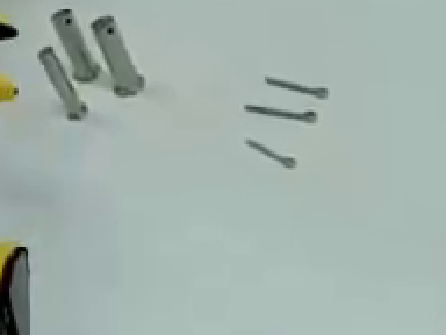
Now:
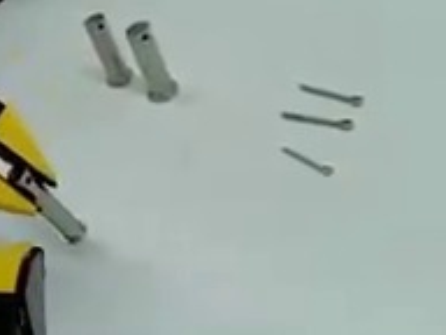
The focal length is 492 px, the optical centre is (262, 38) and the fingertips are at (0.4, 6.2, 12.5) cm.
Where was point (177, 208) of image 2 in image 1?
[144, 203]
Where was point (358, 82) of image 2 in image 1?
[324, 76]
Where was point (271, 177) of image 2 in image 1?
[237, 172]
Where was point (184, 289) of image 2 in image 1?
[153, 286]
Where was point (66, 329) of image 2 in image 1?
[49, 328]
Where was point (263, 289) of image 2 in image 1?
[229, 285]
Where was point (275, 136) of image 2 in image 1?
[239, 129]
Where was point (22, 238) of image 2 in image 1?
[2, 238]
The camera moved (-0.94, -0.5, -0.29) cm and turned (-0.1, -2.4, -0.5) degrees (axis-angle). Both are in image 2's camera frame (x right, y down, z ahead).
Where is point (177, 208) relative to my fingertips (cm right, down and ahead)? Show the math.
Match in image 1: (144, 203)
Lens distortion: too large to triangulate
Depth by eye ≈ 29.8 cm
Right of the camera ≈ -5.4 cm
Down from the camera ≈ 10.8 cm
From the fingertips = (right, down, depth) - fingertips = (-5.4, 10.8, 29.8) - (0.4, 6.2, 12.5) = (-5.8, 4.6, 17.3) cm
Between the fingers? no
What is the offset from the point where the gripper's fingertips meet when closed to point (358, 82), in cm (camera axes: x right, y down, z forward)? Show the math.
Match in image 1: (324, 76)
Lens distortion: too large to triangulate
Depth by eye ≈ 36.2 cm
Right of the camera ≈ 7.2 cm
Down from the camera ≈ 3.3 cm
From the fingertips = (right, down, depth) - fingertips = (7.2, 3.3, 36.2) - (0.4, 6.2, 12.5) = (6.8, -2.9, 23.7) cm
Between the fingers? no
